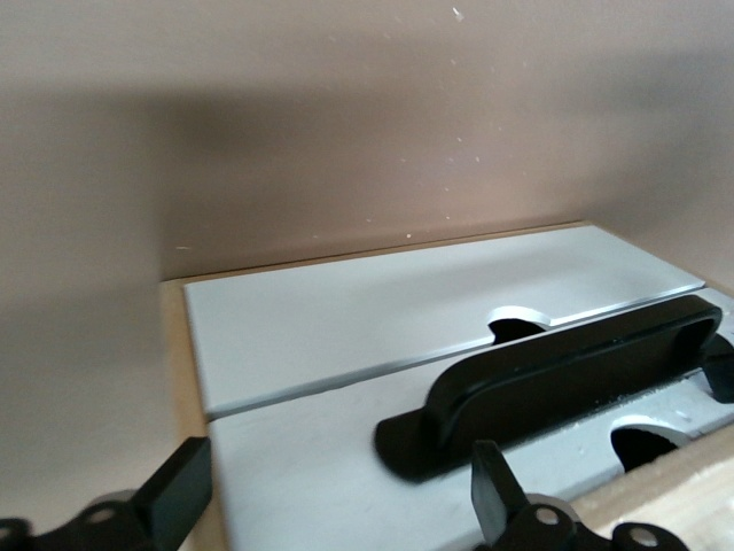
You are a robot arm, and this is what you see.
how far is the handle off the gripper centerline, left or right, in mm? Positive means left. -94
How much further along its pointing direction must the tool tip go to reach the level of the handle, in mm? 31
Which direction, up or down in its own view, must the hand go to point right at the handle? up
